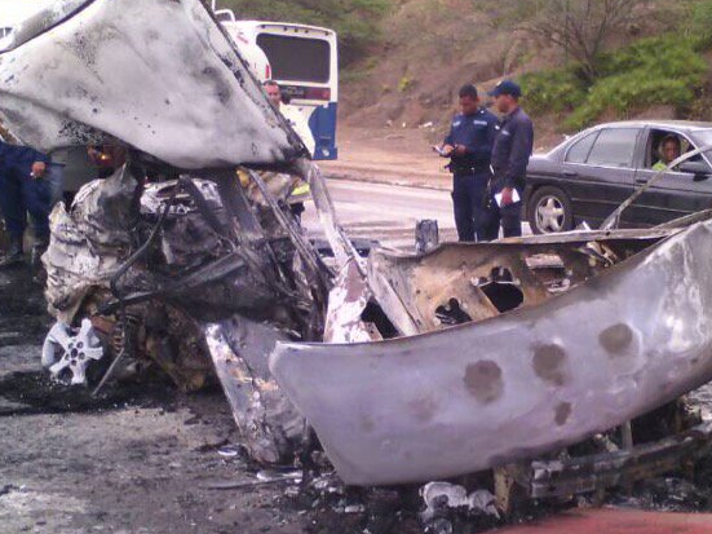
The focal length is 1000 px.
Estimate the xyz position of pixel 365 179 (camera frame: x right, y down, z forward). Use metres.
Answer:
(0.19, -1.77, 20.16)

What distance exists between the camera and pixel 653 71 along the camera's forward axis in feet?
78.8

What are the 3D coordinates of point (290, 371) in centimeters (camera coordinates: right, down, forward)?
(-22, 36, 338)

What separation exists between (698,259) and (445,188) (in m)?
14.9

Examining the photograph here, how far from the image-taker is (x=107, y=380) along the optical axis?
5624 millimetres

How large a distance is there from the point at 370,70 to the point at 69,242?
2931 cm

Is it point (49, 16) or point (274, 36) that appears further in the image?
point (274, 36)

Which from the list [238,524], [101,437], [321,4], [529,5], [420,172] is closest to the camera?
[238,524]

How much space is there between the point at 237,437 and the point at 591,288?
229cm

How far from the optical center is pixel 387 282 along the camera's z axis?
4.01 meters

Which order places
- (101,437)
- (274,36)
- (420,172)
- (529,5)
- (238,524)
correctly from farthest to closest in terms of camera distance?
(529,5) → (420,172) → (274,36) → (101,437) → (238,524)

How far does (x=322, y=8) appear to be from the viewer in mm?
33987

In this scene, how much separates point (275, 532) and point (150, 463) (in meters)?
1.01

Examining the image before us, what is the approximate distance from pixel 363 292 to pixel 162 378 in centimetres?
224

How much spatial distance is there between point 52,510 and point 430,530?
1543 mm

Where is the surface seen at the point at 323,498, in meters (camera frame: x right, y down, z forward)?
(-0.13, 0.93, 4.00)

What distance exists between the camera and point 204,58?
422 centimetres

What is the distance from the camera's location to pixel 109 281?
5.43 m

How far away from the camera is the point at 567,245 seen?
4211mm

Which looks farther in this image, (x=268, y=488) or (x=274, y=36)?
(x=274, y=36)

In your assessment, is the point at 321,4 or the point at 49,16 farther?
the point at 321,4

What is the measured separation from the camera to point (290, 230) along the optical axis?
4988 mm

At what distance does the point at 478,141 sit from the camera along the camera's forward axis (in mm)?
8875
